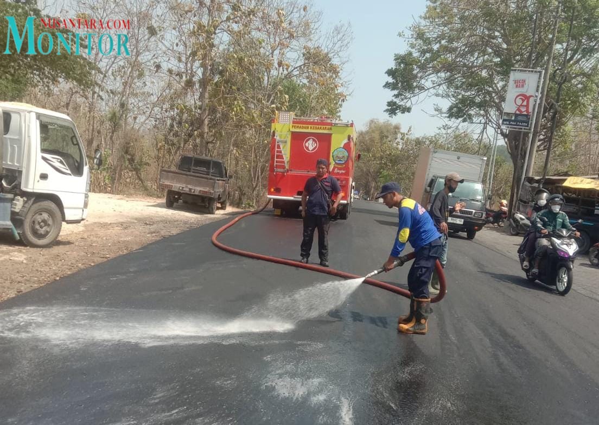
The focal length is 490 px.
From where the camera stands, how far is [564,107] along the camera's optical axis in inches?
966

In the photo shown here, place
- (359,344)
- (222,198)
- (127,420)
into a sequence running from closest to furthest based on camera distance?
(127,420) < (359,344) < (222,198)

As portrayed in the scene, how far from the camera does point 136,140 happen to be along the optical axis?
26250 mm

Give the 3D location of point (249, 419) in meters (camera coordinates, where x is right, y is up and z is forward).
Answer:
(-0.33, -1.35, 3.21)

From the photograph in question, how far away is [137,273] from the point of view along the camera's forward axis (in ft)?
22.9

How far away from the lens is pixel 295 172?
15.4m

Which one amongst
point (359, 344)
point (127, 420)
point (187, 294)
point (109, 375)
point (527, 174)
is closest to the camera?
point (127, 420)

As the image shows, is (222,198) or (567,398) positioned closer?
(567,398)

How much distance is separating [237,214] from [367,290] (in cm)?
1222

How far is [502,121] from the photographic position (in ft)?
71.7

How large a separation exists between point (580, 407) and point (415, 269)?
6.42 ft

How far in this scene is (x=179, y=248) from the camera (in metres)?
9.15

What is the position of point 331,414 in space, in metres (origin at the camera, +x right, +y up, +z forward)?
(0.22, -1.38, 3.35)

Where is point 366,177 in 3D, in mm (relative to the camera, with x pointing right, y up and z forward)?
(10134, 5334, 74438)

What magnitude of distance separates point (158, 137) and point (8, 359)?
2348 cm

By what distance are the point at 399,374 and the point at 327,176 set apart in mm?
4751

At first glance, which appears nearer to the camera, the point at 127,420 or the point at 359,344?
the point at 127,420

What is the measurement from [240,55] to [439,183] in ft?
31.9

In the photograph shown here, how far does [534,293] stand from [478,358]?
3992 mm

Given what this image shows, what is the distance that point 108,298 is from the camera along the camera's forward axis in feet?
18.6

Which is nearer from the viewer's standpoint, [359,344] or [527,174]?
[359,344]

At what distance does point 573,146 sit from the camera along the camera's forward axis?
34500mm

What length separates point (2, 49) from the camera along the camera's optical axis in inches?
570
